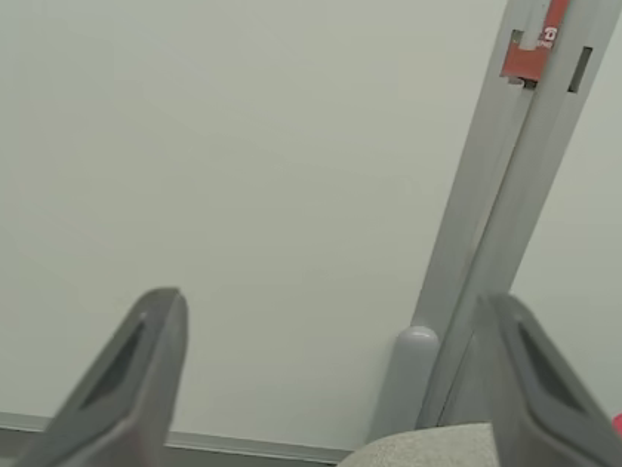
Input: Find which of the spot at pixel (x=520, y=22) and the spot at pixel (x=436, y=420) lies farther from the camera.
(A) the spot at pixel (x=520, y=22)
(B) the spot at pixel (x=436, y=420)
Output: B
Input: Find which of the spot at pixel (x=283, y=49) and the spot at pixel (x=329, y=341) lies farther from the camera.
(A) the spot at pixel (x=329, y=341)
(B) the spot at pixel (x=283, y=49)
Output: A
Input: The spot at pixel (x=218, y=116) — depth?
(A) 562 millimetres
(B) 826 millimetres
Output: A
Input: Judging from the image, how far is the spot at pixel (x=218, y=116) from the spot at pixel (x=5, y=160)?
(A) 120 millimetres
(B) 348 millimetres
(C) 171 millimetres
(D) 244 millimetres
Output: C
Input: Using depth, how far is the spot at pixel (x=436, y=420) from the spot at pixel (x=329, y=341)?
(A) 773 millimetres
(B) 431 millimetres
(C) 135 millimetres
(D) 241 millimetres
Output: C
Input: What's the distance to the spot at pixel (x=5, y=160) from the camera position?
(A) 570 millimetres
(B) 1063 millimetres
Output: A
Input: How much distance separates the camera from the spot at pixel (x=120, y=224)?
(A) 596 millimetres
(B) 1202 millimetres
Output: A
